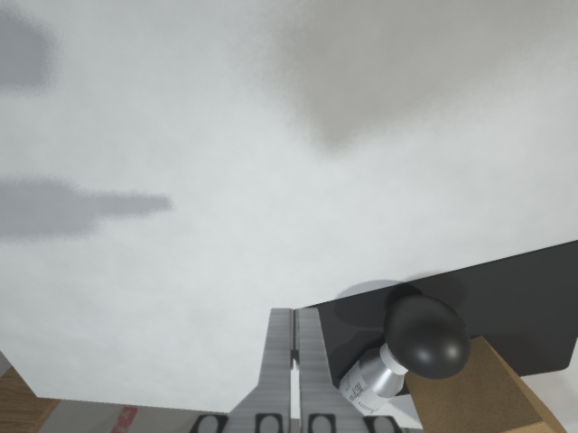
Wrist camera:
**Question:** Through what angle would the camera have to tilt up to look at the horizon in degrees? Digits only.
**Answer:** 61

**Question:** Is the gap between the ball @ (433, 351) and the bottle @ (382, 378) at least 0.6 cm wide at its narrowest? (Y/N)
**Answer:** Y.

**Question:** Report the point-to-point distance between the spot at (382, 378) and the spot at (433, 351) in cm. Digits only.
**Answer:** 8.7

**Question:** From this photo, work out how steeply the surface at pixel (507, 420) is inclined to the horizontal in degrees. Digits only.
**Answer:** 90

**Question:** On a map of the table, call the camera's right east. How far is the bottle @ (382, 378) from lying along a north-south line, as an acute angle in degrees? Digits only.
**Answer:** 18

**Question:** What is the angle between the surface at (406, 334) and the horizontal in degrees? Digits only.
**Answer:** 66

